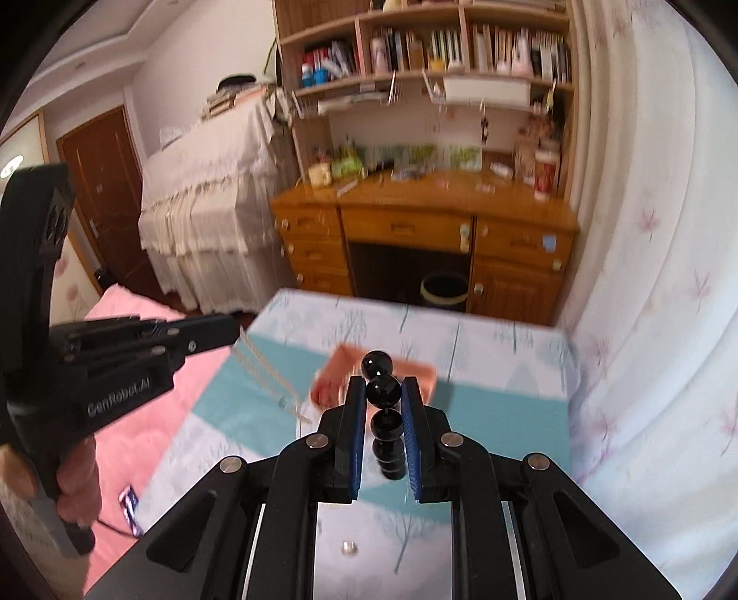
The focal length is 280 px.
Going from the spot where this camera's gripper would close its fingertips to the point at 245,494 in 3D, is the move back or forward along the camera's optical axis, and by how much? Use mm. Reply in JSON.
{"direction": "back", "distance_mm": 70}

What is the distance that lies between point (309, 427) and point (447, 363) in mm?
265

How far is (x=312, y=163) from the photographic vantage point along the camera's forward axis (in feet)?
4.018

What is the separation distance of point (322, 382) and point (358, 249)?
83.0cm

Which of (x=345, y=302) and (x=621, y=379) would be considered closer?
(x=621, y=379)

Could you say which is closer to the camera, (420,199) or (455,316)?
(455,316)

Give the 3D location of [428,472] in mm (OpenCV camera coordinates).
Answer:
(13, 42, 68)

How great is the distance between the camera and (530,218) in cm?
75.7

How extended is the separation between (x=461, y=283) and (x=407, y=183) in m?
0.537

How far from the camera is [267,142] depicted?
3.371 feet

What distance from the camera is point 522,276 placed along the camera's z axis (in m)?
0.902

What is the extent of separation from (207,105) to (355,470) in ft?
6.180

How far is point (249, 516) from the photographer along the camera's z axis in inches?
2.29

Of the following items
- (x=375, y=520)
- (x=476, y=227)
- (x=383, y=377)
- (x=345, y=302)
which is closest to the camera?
(x=383, y=377)

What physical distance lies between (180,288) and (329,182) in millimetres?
1444

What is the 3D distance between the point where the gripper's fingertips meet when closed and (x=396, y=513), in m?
0.298

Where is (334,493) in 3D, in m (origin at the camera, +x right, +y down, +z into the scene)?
(-0.012, 0.046, 0.064)

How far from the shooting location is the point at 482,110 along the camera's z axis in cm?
96.5

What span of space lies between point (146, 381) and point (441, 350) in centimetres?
48.1

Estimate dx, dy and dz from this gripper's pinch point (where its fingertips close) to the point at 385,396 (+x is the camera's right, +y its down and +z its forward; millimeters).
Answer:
(1, -2, -8)

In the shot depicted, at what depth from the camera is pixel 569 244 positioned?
29.47 inches

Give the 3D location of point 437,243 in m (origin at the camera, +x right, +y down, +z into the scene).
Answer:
(0.200, -0.262, 0.959)

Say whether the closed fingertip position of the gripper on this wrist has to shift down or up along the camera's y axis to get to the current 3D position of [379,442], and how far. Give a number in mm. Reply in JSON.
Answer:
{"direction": "down", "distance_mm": 22}

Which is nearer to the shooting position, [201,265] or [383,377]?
[383,377]

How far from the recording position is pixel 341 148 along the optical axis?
4.197 ft

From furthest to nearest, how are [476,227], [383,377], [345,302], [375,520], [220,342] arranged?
[476,227]
[345,302]
[375,520]
[220,342]
[383,377]

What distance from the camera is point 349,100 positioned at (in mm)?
848
